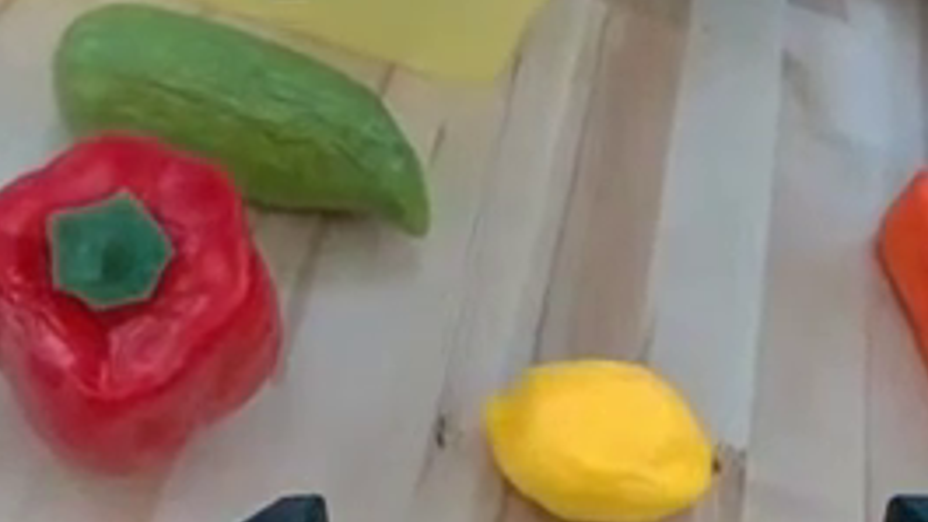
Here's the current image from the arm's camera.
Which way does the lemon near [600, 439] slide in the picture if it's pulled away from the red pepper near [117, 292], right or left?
Right.
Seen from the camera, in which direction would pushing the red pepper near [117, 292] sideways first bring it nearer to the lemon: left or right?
Right.
